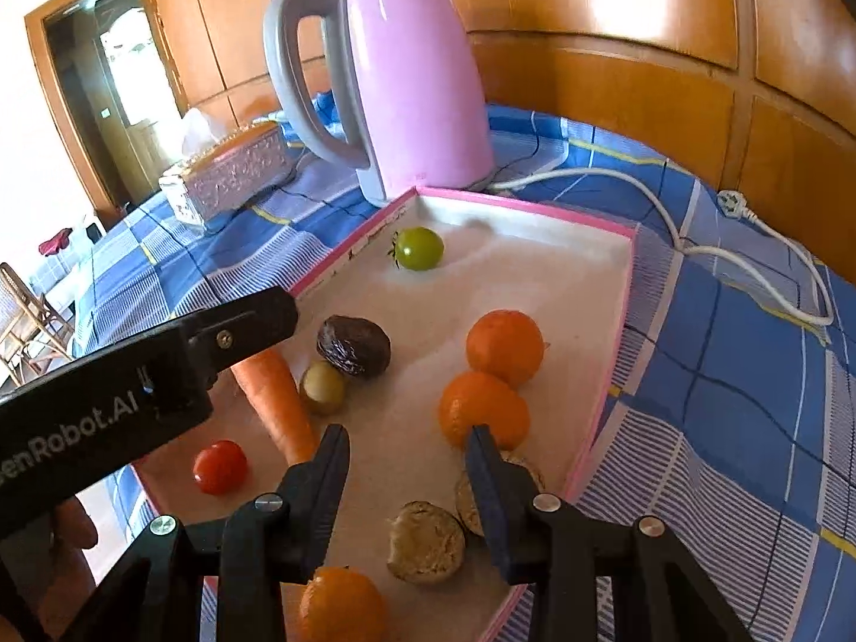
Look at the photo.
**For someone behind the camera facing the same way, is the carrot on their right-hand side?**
no

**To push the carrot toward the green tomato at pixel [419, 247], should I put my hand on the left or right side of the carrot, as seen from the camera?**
left

